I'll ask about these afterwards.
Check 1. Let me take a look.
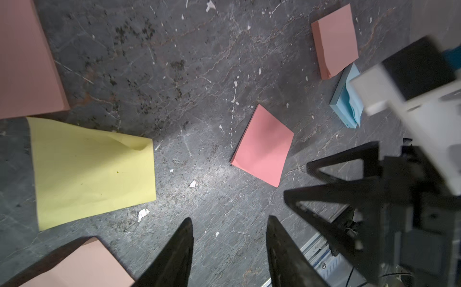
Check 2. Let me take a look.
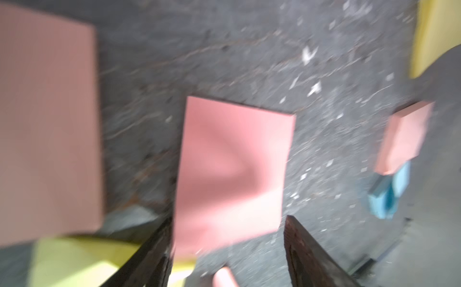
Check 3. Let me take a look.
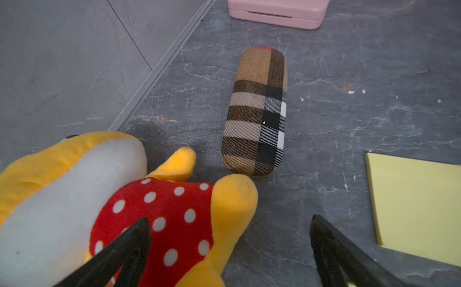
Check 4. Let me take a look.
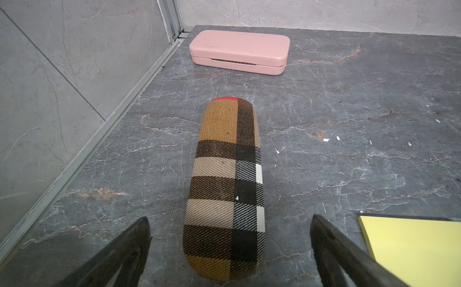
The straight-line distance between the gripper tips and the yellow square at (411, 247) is 13.9 centimetres.
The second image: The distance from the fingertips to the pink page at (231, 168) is 3.2 centimetres.
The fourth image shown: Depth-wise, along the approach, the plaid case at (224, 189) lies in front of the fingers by 2.9 centimetres.
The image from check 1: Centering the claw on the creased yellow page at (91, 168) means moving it 10.7 centimetres left and 1.0 centimetres up.
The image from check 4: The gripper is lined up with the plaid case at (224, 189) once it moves 0.4 centimetres left and 0.1 centimetres up.
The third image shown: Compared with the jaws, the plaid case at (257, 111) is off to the right.
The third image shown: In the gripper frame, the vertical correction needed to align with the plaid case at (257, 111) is 3.7 centimetres up.
